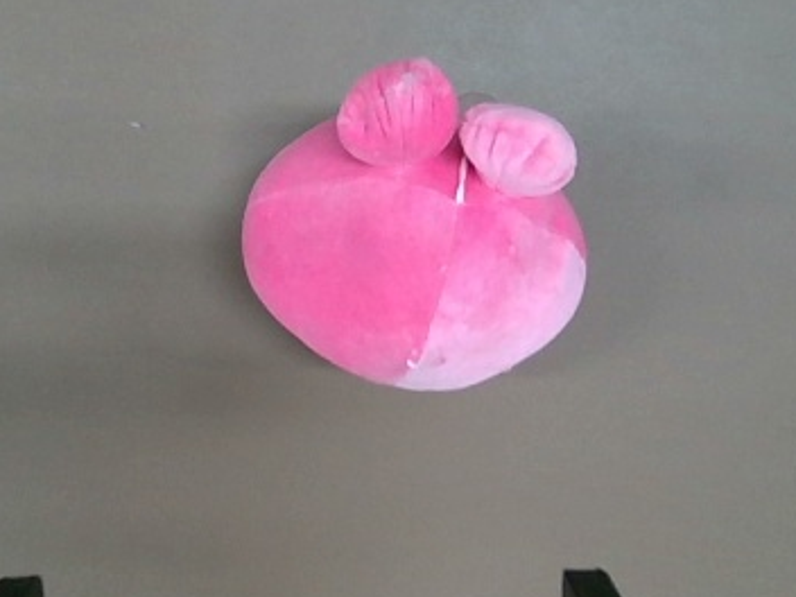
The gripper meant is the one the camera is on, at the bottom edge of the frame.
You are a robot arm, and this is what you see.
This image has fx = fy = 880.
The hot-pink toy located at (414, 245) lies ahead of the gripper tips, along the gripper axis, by 26 centimeters.
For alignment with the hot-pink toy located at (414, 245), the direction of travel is right.
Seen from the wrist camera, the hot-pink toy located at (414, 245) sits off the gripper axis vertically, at 4 centimeters up.
